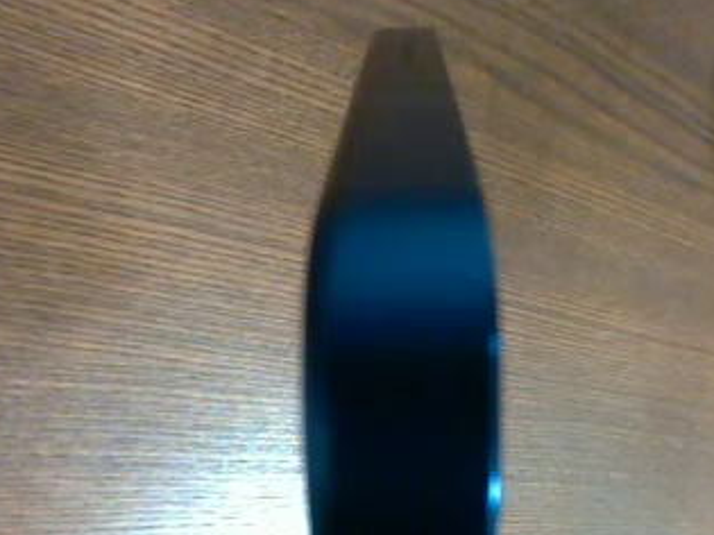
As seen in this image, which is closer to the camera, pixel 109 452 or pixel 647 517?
pixel 109 452

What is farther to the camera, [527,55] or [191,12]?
[527,55]

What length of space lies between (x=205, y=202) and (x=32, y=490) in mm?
90

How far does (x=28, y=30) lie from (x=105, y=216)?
47mm

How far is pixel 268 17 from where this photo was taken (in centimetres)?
20.7

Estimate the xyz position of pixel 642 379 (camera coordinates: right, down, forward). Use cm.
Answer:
(12.7, 5.0, 31.7)

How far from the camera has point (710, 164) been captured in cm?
31.0

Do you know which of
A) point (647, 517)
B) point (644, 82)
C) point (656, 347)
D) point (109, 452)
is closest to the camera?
point (109, 452)

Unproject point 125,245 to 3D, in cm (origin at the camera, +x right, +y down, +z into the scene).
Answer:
(-6.1, -0.5, 20.0)

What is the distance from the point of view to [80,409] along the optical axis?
0.20 m

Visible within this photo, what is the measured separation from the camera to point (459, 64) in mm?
239

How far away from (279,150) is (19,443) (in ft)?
0.34

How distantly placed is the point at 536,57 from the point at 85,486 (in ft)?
0.65

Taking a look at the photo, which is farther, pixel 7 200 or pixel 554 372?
pixel 554 372

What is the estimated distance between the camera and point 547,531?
305 mm

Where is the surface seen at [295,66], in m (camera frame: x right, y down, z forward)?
(-0.017, -0.057, 0.213)

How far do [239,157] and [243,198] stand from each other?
0.01 meters

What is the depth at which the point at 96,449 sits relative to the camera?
8.12 inches

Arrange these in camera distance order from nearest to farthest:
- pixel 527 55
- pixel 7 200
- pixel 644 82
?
pixel 7 200 → pixel 527 55 → pixel 644 82

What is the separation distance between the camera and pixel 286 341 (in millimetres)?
228

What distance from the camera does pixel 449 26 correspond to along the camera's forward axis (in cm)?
23.4

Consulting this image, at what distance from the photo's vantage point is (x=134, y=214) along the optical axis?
0.655 ft

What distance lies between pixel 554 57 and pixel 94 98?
0.15 metres
